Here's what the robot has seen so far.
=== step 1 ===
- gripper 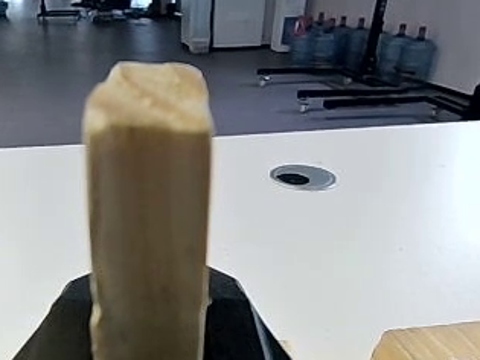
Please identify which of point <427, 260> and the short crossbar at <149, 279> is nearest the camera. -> the short crossbar at <149, 279>
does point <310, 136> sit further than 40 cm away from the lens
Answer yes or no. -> yes
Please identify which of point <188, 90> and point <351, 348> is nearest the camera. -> point <188, 90>
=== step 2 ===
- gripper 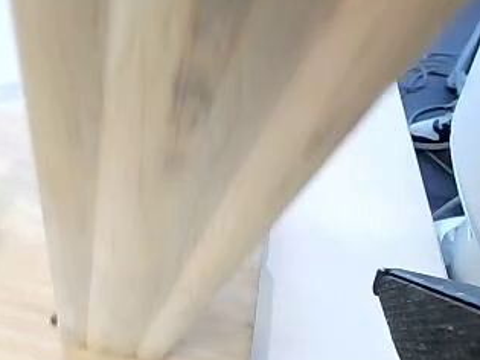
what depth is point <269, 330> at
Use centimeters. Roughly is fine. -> 19 cm
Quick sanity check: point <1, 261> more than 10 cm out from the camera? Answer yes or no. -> yes
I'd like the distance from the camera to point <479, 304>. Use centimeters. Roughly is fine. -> 8 cm
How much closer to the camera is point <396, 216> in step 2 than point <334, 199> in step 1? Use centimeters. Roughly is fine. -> 14 cm
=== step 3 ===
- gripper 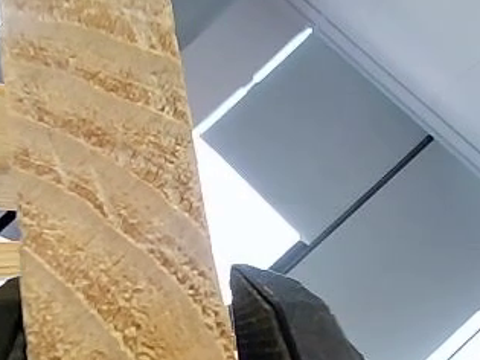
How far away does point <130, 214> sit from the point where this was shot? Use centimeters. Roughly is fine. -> 7 cm
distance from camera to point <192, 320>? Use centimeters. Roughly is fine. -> 6 cm
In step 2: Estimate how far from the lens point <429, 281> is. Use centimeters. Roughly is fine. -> 9 cm
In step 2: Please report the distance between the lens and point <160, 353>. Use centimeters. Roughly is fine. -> 17 cm
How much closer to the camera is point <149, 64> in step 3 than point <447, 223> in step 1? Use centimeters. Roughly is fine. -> 30 cm
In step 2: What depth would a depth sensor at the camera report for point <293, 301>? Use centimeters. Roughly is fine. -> 21 cm
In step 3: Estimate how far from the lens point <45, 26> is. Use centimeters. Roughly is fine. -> 8 cm
